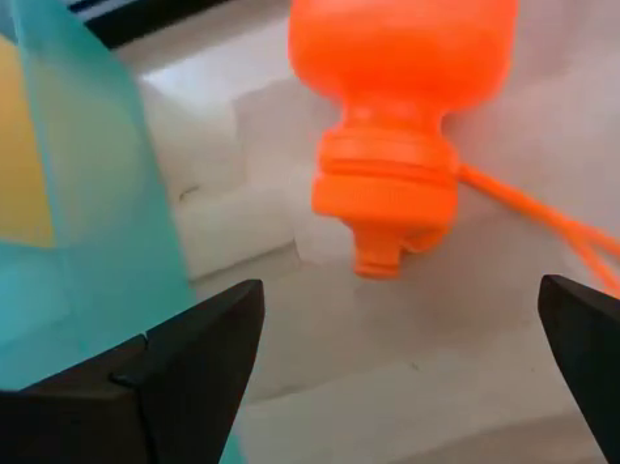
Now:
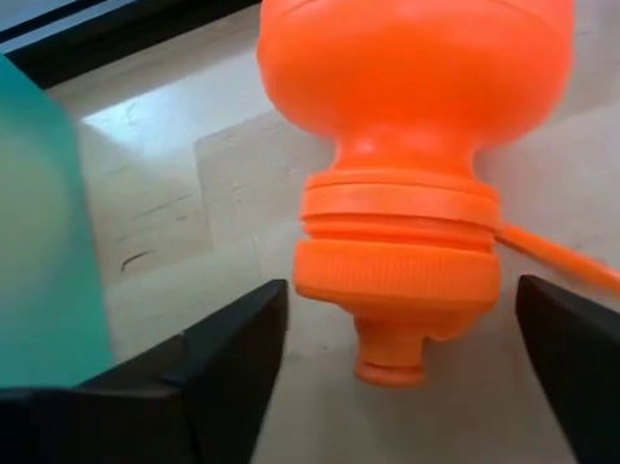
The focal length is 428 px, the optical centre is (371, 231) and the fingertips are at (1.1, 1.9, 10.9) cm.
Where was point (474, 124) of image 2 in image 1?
[439, 99]
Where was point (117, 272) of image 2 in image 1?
[176, 201]
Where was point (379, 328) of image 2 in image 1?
[370, 237]
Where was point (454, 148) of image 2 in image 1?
[426, 114]
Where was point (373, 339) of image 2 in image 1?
[366, 244]
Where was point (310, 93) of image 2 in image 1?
[325, 72]
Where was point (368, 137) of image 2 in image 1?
[365, 105]
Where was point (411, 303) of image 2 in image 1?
[389, 219]
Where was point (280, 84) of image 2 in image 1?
[303, 64]
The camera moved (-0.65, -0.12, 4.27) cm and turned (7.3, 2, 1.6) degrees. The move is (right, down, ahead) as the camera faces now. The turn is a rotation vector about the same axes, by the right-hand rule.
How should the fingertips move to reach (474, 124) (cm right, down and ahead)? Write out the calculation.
In image 1: (439, 99)
Lens distortion: small
With the camera's turn undone = (439, 99) rotated by (-7.3, -2, -1.6) degrees = (419, 156)
Parallax in x = 419 − 474 = -55 px
Pixels from centre = 419 − 371 = 48 px
Depth = (focal length × move right − pixels from centre × move ahead) ÷ parallax = (428 × (-0.65) − 48 × 4.27) ÷ (-55) = (-278.2 − 204.96) ÷ (-55) = -483.16 ÷ (-55) = 8.8 cm
Right of the camera = (x − centre x) × depth ÷ focal length = (474 − 371) × 8.8 ÷ 428 = 2.1 cm
Down from the camera = (y − centre y) × depth ÷ focal length = (124 − 231) × 8.8 ÷ 428 = -2.2 cm
From the fingertips = (right, down, depth) − fingertips = (2.1, -2.2, 8.8) − (1.1, 1.9, 10.9) = (1.0, -4.1, -2.1) cm
Between the fingers? no
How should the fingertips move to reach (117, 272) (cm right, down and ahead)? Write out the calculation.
In image 1: (176, 201)
Lens distortion: small
With the camera's turn undone = (176, 201) rotated by (-7.3, -2, -1.6) degrees = (158, 261)
Parallax in x = 158 − 117 = 41 px
Pixels from centre = 158 − 371 = -213 px
Depth = (focal length × move right − pixels from centre × move ahead) ÷ parallax = (428 × (-0.65) − (-213) × 4.27) ÷ 41 = (-278.2 − (-909.51)) ÷ 41 = 631.31 ÷ 41 = 15.4 cm
Right of the camera = (x − centre x) × depth ÷ focal length = (117 − 371) × 15.4 ÷ 428 = -9.1 cm
Down from the camera = (y − centre y) × depth ÷ focal length = (272 − 231) × 15.4 ÷ 428 = 1.5 cm
From the fingertips = (right, down, depth) − fingertips = (-9.1, 1.5, 15.4) − (1.1, 1.9, 10.9) = (-10.2, -0.4, 4.5) cm
Between the fingers? no
